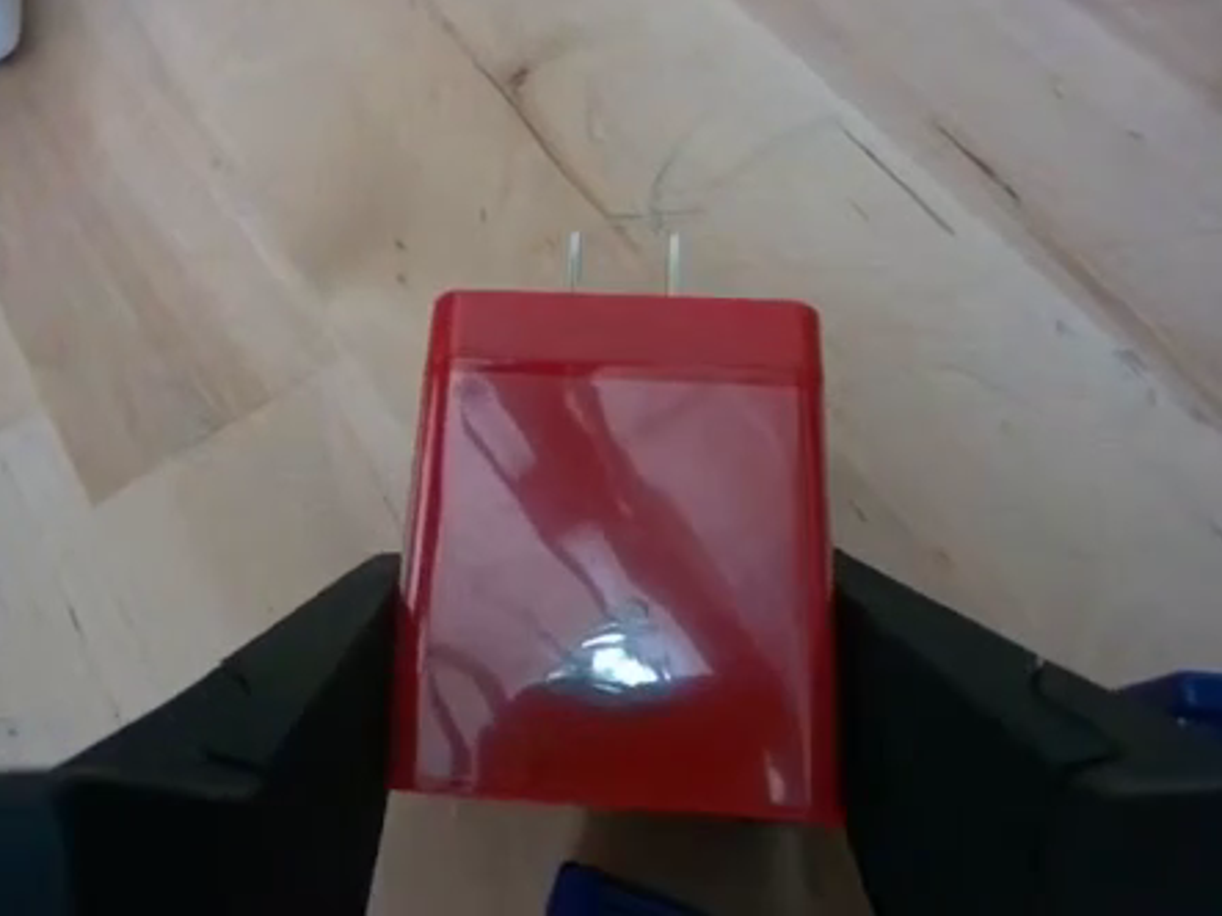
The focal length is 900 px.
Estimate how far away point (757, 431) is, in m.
0.092
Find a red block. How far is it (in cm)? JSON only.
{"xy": [619, 586], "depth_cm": 8.8}
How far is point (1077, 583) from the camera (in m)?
0.112
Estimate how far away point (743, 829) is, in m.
0.103
